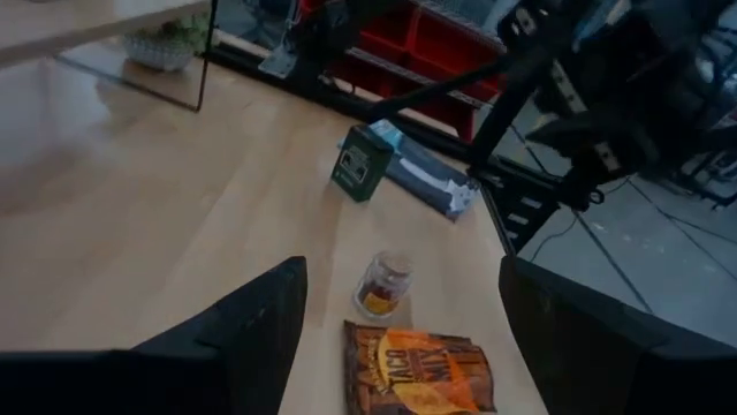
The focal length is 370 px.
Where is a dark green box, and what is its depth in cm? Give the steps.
Location: (366, 153)
Edge pixels: (347, 191), (376, 133)
Size in the image = √((376 − 347)² + (191 − 133)²) = 65 px
Real size ≈ 8.3 cm
Distance = focal length × real size / size in the image = 370 × 8.3 / 65 = 47.2 cm
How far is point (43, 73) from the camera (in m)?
0.430
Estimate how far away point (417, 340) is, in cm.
32.7
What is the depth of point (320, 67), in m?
0.666
